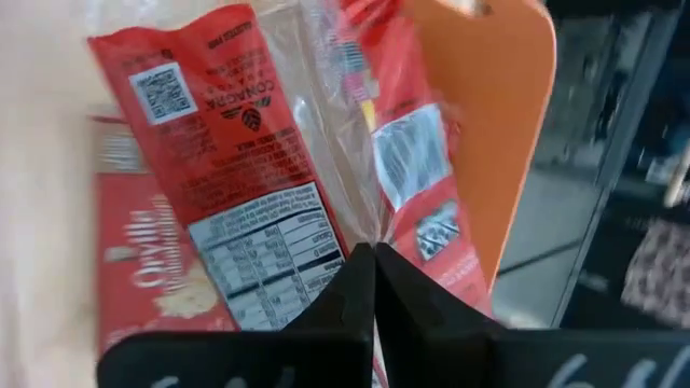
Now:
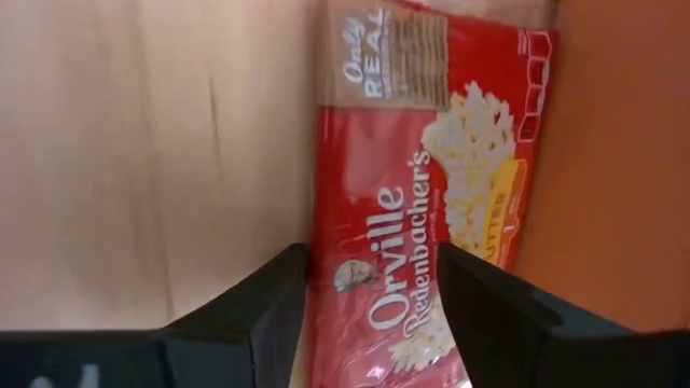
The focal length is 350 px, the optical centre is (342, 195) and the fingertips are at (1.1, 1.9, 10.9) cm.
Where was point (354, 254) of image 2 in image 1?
[115, 243]
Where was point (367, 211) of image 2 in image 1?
[123, 222]
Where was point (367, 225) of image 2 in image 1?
[124, 229]
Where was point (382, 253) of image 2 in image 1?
[138, 244]
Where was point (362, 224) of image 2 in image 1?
[121, 228]
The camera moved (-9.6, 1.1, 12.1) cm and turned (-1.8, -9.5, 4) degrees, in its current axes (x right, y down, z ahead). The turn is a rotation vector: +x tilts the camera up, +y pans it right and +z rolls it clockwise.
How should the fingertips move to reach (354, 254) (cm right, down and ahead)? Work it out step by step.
In image 1: (115, 243)
Lens distortion: small
With the camera's turn undone = (115, 243) rotated by (1.8, 9.5, -4) degrees = (194, 241)
Disparity in x = 194 - 354 = -160 px
Pixels from centre = 194 - 342 = -148 px
Depth = (focal length * move right - pixels from centre * move ahead) / disparity = (350 * (-9.6) - (-148) * 12.1) / (-160) = (-3360 - (-1790.8)) / (-160) = -1569.2 / (-160) = 9.8 cm
Right of the camera = (x - centre x) * depth / focal length = (354 - 342) * 9.8 / 350 = 0.3 cm
Down from the camera = (y - centre y) * depth / focal length = (254 - 195) * 9.8 / 350 = 1.7 cm
From the fingertips = (right, down, depth) - fingertips = (0.3, 1.7, 9.8) - (1.1, 1.9, 10.9) = (-0.8, -0.2, -1.1) cm
Between the fingers? yes
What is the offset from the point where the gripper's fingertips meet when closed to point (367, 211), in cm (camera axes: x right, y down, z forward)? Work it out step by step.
In image 1: (123, 222)
Lens distortion: small
With the camera's turn undone = (123, 222) rotated by (1.8, 9.5, -4) degrees = (199, 221)
Disparity in x = 199 - 367 = -168 px
Pixels from centre = 199 - 342 = -143 px
Depth = (focal length * move right - pixels from centre * move ahead) / disparity = (350 * (-9.6) - (-143) * 12.1) / (-168) = (-3360 - (-1730.3)) / (-168) = -1629.7 / (-168) = 9.7 cm
Right of the camera = (x - centre x) * depth / focal length = (367 - 342) * 9.7 / 350 = 0.7 cm
Down from the camera = (y - centre y) * depth / focal length = (211 - 195) * 9.7 / 350 = 0.4 cm
From the fingertips = (right, down, depth) - fingertips = (0.7, 0.4, 9.7) - (1.1, 1.9, 10.9) = (-0.4, -1.5, -1.2) cm
Between the fingers? maybe
